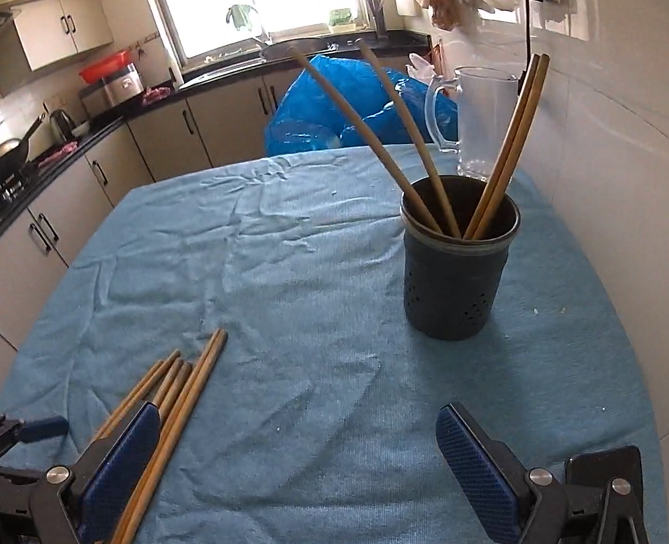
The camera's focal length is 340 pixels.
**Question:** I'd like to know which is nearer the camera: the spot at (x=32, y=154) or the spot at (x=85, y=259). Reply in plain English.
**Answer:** It's the spot at (x=85, y=259).

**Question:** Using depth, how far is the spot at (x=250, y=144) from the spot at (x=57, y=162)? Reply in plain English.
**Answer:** Around 34.1 inches.

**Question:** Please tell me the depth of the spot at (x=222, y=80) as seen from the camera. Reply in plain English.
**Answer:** It's roughly 47.9 inches from the lens.

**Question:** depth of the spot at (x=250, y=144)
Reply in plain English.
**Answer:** Depth: 56.7 inches.

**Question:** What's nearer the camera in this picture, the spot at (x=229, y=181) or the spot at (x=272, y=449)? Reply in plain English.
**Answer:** The closer one is the spot at (x=272, y=449).

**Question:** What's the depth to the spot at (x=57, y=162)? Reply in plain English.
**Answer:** About 36.4 inches from the camera.

